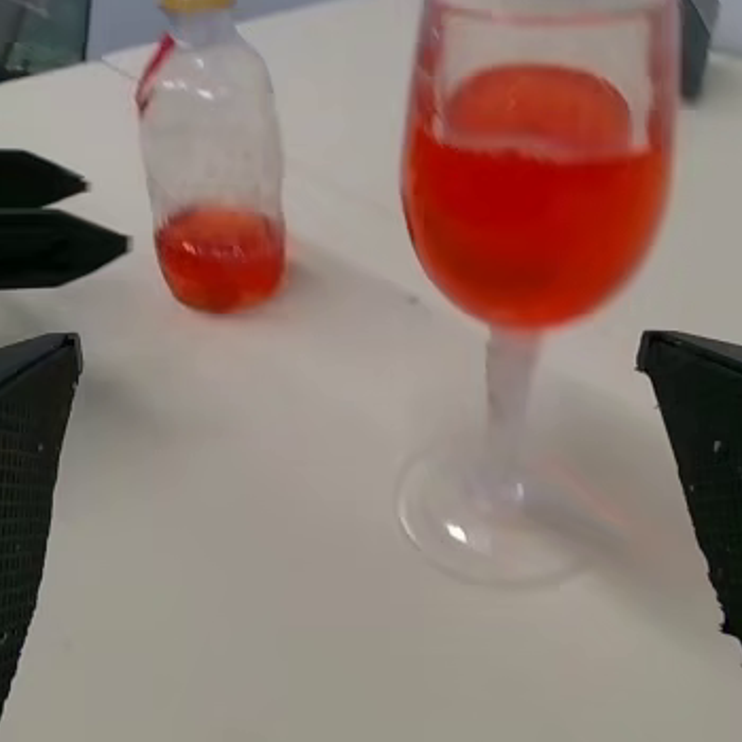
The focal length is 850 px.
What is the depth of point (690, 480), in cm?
9.3
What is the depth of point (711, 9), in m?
0.57
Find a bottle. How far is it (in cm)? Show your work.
Location: (206, 94)
Edge pixels: (143, 146), (278, 127)
Size in the image = √((278 - 143)² + (146 - 127)²) = 136 px
Actual size ≈ 5.6 cm
Depth = focal length × actual size / size in the image = 850 × 5.6 / 136 = 35.0 cm
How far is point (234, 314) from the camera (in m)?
0.37
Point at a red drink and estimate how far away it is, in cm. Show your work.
Location: (531, 196)
Edge pixels: (403, 196), (664, 196)
Size in the image = 664 - 403 = 261 px
Actual size ≈ 6.1 cm
Depth = focal length × actual size / size in the image = 850 × 6.1 / 261 = 19.9 cm
